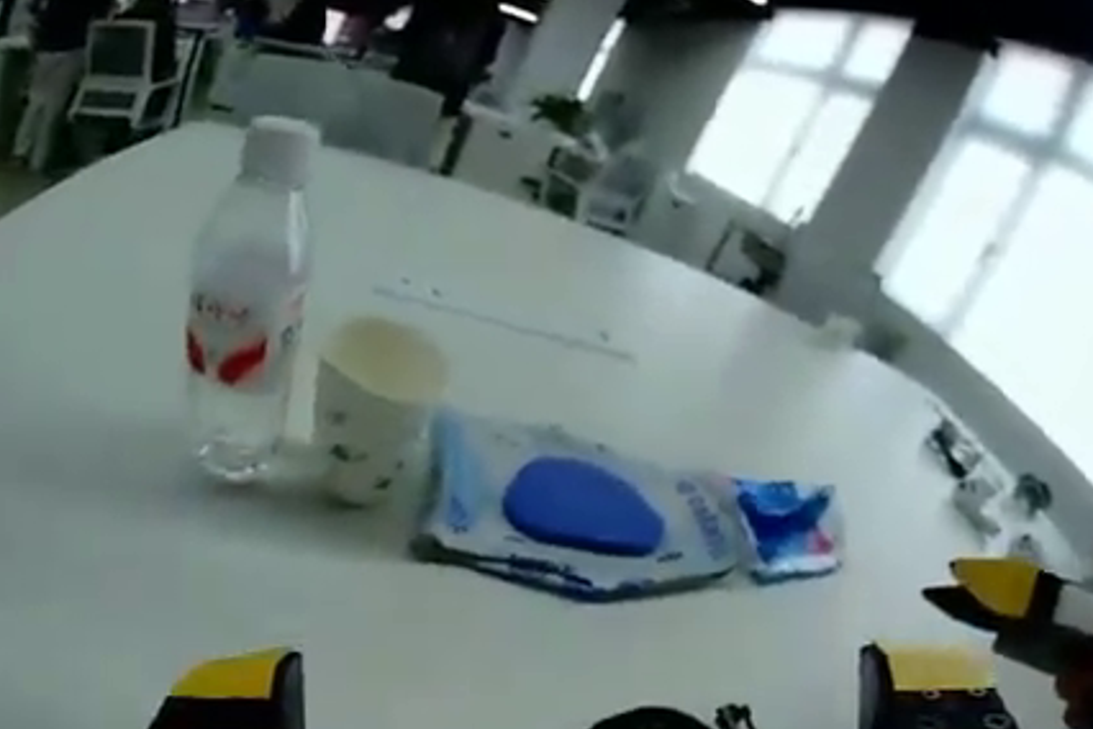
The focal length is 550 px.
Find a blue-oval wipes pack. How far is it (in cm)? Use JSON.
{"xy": [537, 504], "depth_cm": 32.3}
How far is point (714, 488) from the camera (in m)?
0.405
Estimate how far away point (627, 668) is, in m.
0.265
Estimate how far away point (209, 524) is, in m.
0.220
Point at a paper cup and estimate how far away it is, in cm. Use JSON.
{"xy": [383, 370], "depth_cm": 25.5}
